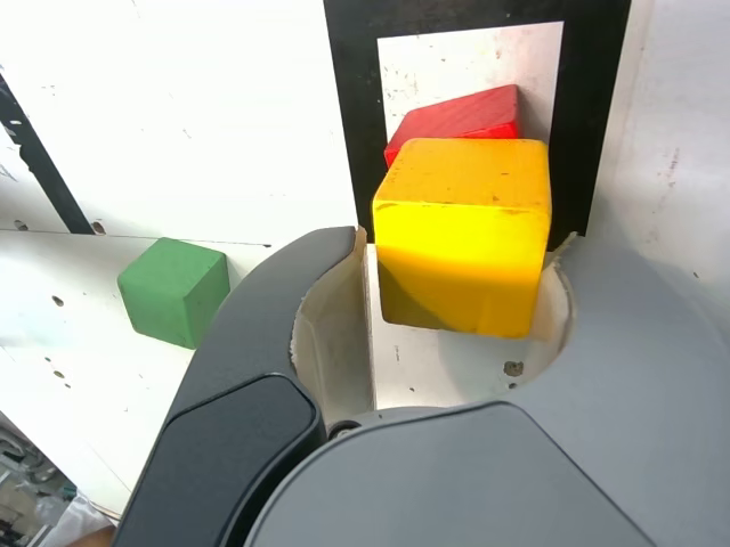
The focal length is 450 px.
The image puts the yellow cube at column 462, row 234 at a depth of 4.0 inches.
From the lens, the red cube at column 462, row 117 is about 5.6 inches away.
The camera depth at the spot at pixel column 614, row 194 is 6.6 inches.
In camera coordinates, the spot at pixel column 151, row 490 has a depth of 2.4 inches.
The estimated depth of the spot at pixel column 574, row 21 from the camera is 5.5 inches.
